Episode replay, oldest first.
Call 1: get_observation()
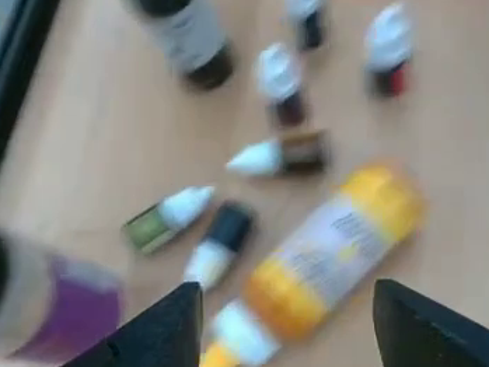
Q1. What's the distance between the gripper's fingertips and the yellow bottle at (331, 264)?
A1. 6.8 centimeters

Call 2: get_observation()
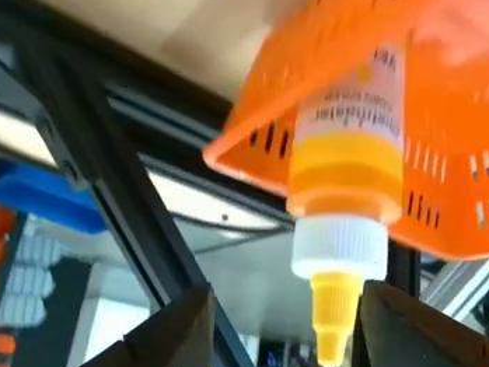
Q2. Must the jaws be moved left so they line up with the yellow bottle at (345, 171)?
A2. no

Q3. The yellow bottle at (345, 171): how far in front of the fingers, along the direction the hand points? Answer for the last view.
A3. 3.6 centimeters

